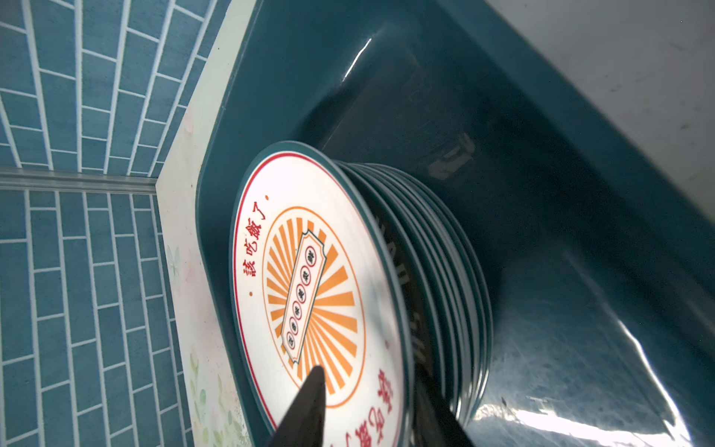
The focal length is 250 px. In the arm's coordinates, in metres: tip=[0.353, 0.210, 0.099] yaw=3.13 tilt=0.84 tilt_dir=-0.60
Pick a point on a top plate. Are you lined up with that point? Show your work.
Top plate: pixel (316, 287)
Going straight down, the gripper lands at: (369, 372)
Error right in the picture ≈ -0.050 m
Error up in the picture ≈ 0.020 m
Picture right, in the arm's axes = (cos(yaw), sin(yaw)) = (cos(3.13), sin(3.13)) = (-1.000, 0.012)
Picture up, in the arm's axes = (-sin(yaw), cos(yaw)) = (-0.012, -1.000)
Move = error right × picture right + error up × picture up = -0.050 × (-1.000, 0.012) + 0.020 × (-0.012, -1.000) = (0.050, -0.021) m
Target = tip + move = (0.353, 0.210) + (0.050, -0.021) = (0.403, 0.189) m
Length of the move = √(0.050² + (-0.021)²) = 0.054 m
Lined up (within 0.02 m)? 0.054 ≥ 0.02, so no
